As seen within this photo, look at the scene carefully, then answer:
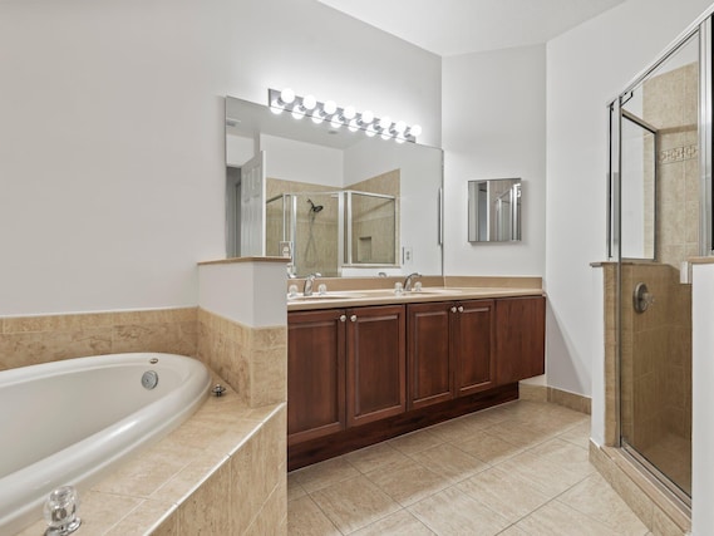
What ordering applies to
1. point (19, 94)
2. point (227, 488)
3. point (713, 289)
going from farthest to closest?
point (19, 94), point (713, 289), point (227, 488)

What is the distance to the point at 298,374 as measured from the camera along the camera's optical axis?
165cm

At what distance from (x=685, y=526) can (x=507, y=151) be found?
7.68 ft

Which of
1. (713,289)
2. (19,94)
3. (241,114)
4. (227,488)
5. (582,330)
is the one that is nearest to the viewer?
(227,488)

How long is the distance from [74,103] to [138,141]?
28cm

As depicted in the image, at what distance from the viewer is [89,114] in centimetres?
162

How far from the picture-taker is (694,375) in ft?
3.94

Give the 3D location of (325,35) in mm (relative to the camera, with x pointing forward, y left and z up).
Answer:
(2368, 203, 1479)

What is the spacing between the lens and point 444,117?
300cm

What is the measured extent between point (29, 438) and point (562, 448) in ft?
7.89

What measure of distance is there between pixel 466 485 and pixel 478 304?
3.45ft

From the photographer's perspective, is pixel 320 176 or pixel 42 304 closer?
pixel 42 304

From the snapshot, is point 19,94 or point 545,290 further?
point 545,290

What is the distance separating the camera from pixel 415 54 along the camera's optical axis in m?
2.84

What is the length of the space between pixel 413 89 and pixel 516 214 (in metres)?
1.21

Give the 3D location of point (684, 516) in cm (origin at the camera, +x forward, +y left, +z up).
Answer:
(128, -108, -82)

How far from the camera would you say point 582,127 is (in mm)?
2558

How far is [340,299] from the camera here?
1.94m

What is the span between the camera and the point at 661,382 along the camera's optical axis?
161 centimetres

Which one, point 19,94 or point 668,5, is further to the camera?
point 668,5

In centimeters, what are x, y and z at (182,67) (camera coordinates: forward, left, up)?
(185, 88, 102)

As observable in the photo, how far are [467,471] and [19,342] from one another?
2067mm

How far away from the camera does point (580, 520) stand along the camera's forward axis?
146 cm
